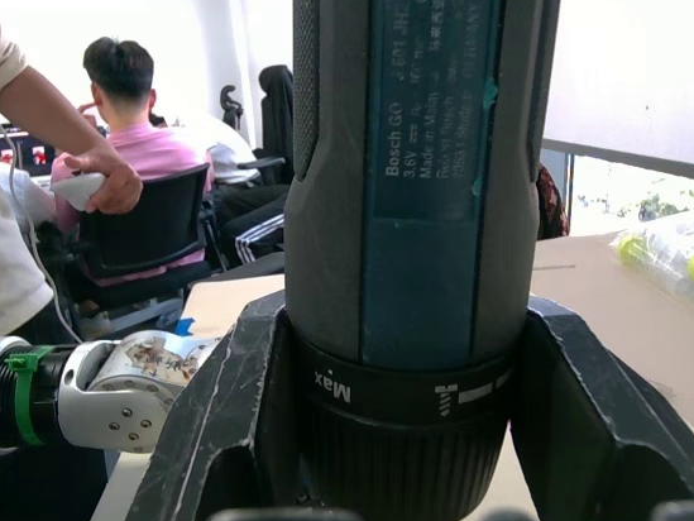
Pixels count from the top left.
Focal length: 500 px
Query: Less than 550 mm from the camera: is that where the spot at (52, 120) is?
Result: nope
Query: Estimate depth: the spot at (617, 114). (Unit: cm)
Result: 103.3 cm
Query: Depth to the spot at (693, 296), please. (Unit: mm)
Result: 464 mm
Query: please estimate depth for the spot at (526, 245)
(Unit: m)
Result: 0.068 m
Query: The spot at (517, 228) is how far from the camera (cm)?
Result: 6.5 cm
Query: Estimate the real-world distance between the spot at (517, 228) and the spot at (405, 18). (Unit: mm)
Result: 30 mm
